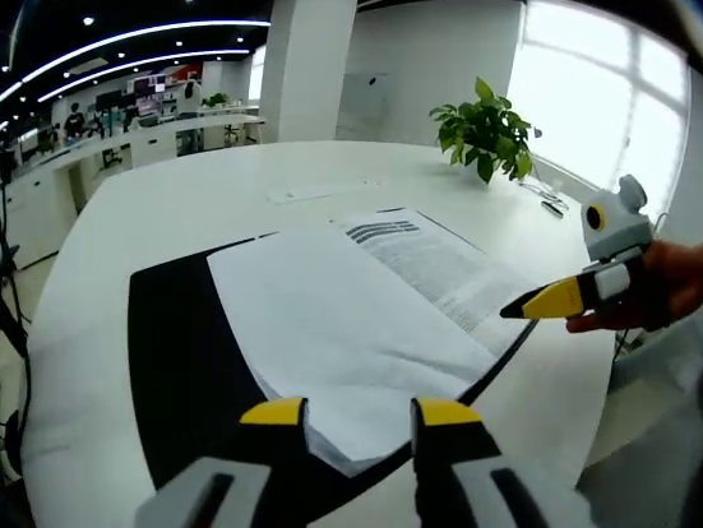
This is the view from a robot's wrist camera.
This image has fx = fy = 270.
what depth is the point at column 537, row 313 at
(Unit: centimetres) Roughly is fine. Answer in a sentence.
From the lens, the point at column 537, row 313 is about 16 centimetres away.
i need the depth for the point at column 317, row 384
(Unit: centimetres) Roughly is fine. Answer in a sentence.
In camera coordinates, the point at column 317, row 384 has a depth of 19 centimetres.
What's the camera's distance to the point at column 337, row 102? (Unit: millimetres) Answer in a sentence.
The estimated depth of the point at column 337, row 102 from the camera is 2708 millimetres.
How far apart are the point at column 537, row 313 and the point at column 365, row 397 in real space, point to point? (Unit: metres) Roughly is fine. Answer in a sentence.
distance from the point at column 537, row 313 to the point at column 365, row 397 is roughly 0.14 metres
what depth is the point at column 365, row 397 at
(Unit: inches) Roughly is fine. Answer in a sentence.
The point at column 365, row 397 appears at a camera distance of 7 inches.
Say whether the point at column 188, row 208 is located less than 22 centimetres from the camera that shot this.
No.
